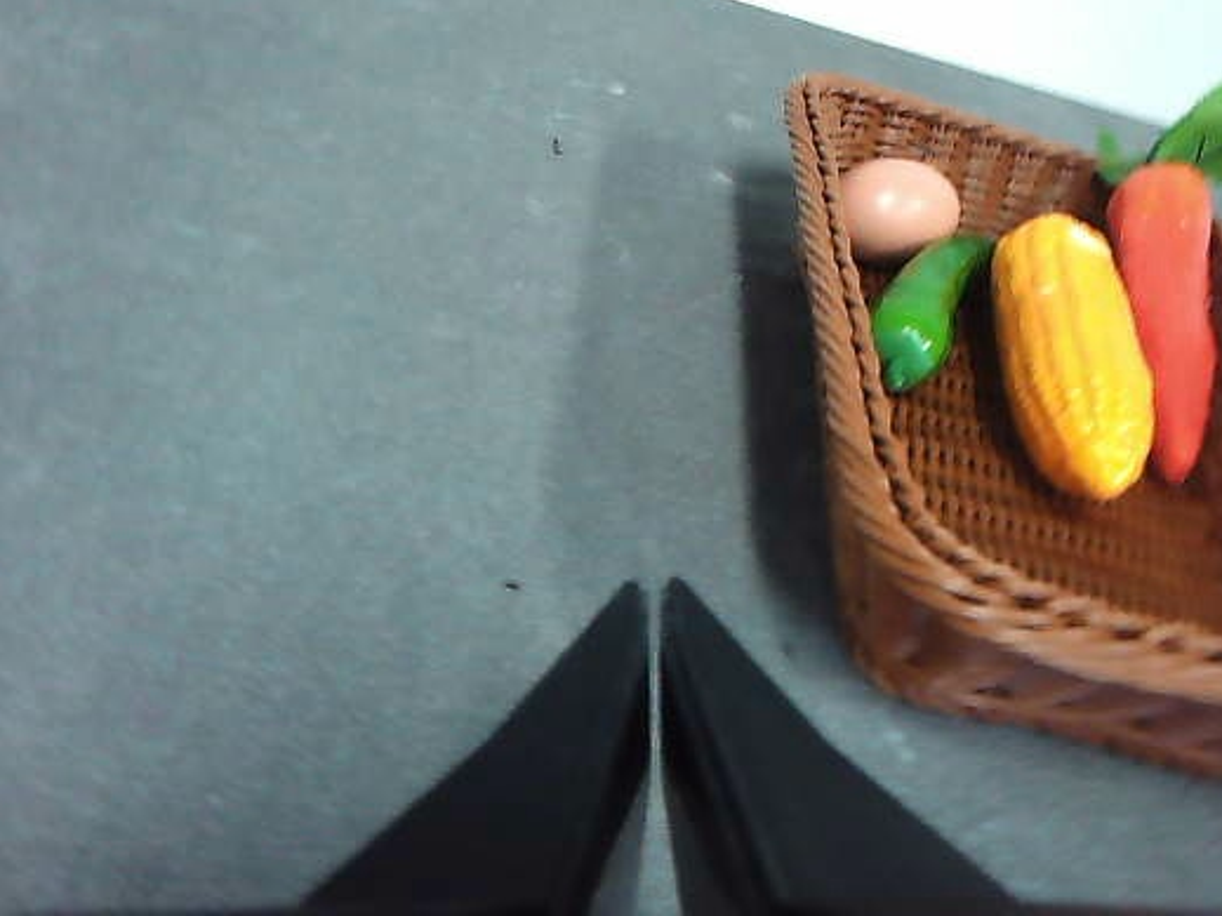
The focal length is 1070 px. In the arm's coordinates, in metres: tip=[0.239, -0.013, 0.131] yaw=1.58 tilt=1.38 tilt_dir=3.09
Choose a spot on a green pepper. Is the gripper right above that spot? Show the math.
Green pepper: at (919, 312)
Spot straight below the gripper: below the image
Error right in the image ≈ 0.110 m
Error up in the image ≈ 0.225 m
Image right, in the arm's axes = (cos(yaw), sin(yaw)) = (cos(1.58), sin(1.58)) = (-0.009, 1.000)
Image up, in the arm's axes = (-sin(yaw), cos(yaw)) = (-1.000, -0.009)
Move = error right * image right + error up * image up = 0.110 * (-0.009, 1.000) + 0.225 * (-1.000, -0.009) = (-0.226, 0.108) m
New position = tip + move = (0.239, -0.013) + (-0.226, 0.108) = (0.013, 0.095) m
Distance to move = sqrt((-0.226)^2 + 0.108^2) = 0.250 m
Lined up (within 0.02 m)? 0.250 >= 0.02, so no
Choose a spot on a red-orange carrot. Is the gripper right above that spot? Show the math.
Red-orange carrot: at (1166, 316)
Spot straight below the gripper: below the image
Error right in the image ≈ 0.214 m
Error up in the image ≈ 0.260 m
Image right, in the arm's axes = (cos(yaw), sin(yaw)) = (cos(1.58), sin(1.58)) = (-0.009, 1.000)
Image up, in the arm's axes = (-sin(yaw), cos(yaw)) = (-1.000, -0.009)
Move = error right * image right + error up * image up = 0.214 * (-0.009, 1.000) + 0.260 * (-1.000, -0.009) = (-0.262, 0.212) m
New position = tip + move = (0.239, -0.013) + (-0.262, 0.212) = (-0.023, 0.199) m
Distance to move = sqrt((-0.262)^2 + 0.212^2) = 0.337 m
Lined up (within 0.02 m)? 0.337 >= 0.02, so no
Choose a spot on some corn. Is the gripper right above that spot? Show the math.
Corn: at (1072, 352)
Spot straight below the gripper: below the image
Error right in the image ≈ 0.156 m
Error up in the image ≈ 0.207 m
Image right, in the arm's axes = (cos(yaw), sin(yaw)) = (cos(1.58), sin(1.58)) = (-0.009, 1.000)
Image up, in the arm's axes = (-sin(yaw), cos(yaw)) = (-1.000, -0.009)
Move = error right * image right + error up * image up = 0.156 * (-0.009, 1.000) + 0.207 * (-1.000, -0.009) = (-0.208, 0.154) m
New position = tip + move = (0.239, -0.013) + (-0.208, 0.154) = (0.031, 0.141) m
Distance to move = sqrt((-0.208)^2 + 0.154^2) = 0.259 m
Lined up (within 0.02 m)? 0.259 >= 0.02, so no
